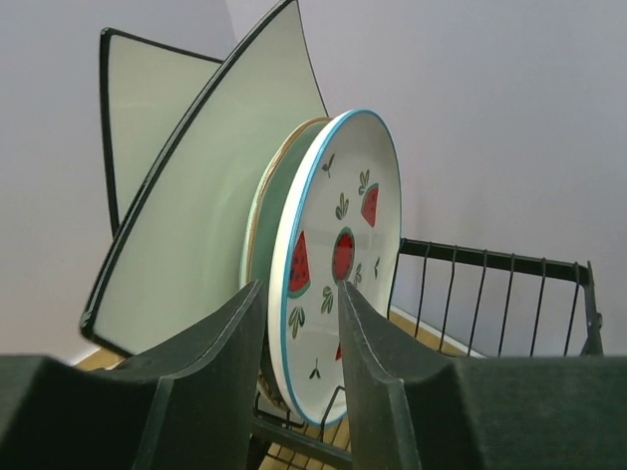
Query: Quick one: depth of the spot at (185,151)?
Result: Roughly 18.7 cm.
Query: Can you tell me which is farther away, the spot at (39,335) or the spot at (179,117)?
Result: The spot at (39,335).
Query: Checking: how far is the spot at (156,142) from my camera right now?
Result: Roughly 21.6 cm.
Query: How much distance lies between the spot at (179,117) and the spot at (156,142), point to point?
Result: Roughly 2.4 cm.
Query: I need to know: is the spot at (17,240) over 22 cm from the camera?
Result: Yes.
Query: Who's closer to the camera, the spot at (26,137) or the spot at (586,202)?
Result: The spot at (586,202).
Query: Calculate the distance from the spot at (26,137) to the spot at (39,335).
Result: Roughly 29.5 cm.
